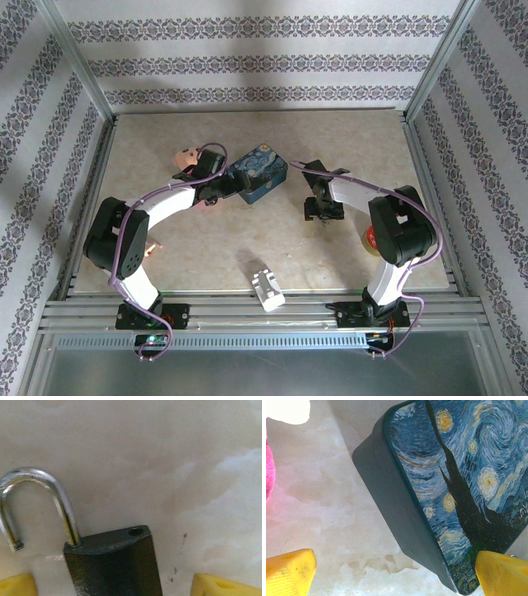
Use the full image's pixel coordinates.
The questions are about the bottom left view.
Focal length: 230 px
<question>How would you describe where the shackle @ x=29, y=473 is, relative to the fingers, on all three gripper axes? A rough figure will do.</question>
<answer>3cm left, 5cm up, 1cm forward</answer>
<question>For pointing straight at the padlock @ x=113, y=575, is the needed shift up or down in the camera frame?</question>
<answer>up</answer>
